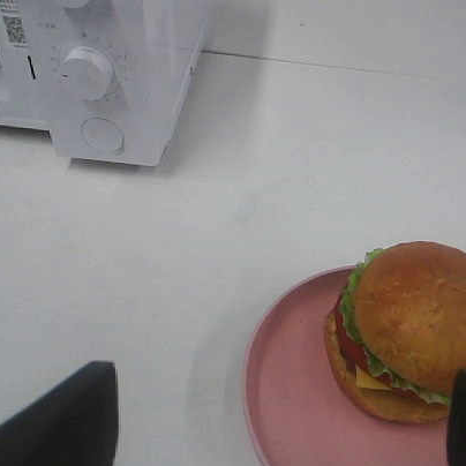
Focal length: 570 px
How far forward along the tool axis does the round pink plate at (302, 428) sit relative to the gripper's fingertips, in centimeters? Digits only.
20.1

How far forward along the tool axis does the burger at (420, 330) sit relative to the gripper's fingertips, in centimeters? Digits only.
18.7

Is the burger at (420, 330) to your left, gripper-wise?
No

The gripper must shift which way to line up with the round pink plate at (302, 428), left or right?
right

